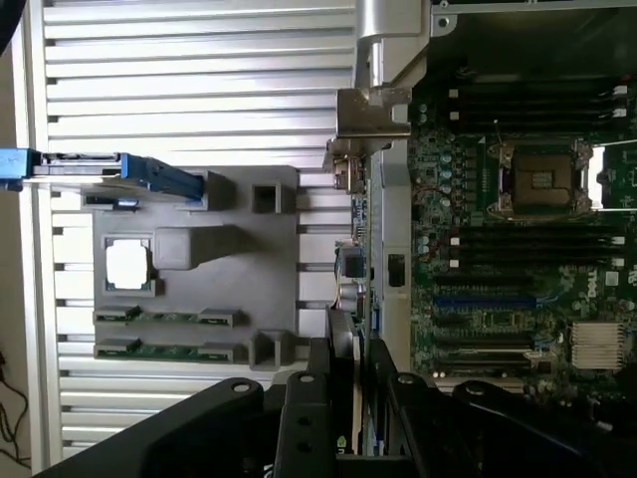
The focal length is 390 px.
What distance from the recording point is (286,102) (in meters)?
0.405

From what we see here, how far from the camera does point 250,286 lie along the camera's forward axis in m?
0.410

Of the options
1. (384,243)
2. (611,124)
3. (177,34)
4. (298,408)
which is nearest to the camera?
(298,408)

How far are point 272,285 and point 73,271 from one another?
224 mm

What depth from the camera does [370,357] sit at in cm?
13.6

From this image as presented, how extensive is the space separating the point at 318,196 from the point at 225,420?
1.080 ft

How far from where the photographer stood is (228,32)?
402 millimetres

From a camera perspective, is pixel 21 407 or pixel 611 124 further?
pixel 21 407

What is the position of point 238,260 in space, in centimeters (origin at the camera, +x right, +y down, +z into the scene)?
(-8.3, 1.8, 41.0)

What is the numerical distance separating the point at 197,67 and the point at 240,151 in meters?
0.099

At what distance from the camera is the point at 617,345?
0.369m

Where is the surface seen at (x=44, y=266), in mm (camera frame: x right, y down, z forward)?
(-304, 25, 431)

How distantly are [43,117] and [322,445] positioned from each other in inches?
19.30

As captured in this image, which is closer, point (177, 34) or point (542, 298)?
point (542, 298)

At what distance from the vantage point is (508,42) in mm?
292

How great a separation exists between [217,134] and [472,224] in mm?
275

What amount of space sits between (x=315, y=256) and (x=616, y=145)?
30.7 centimetres

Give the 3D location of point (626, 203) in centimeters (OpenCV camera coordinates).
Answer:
(29.2, -3.8, 36.6)

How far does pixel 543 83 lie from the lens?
364 millimetres

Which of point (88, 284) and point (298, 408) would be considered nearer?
point (298, 408)

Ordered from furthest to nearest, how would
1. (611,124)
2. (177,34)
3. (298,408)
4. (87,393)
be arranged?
(87,393), (177,34), (611,124), (298,408)

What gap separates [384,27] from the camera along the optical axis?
22.7 centimetres

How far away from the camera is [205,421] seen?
0.088m
